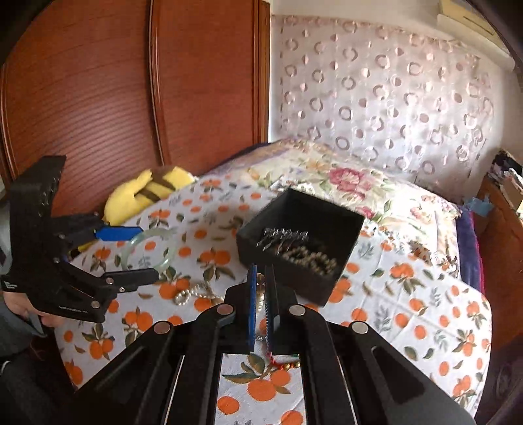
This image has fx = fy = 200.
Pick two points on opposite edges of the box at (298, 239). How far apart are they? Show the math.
Physical span ≈ 13.1 cm
Edges: (254, 217), (345, 263)
Span in the image = √((345 − 254)² + (263 − 217)²) = 102 px
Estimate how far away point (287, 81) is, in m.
1.800
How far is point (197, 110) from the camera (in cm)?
86.9
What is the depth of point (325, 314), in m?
0.206
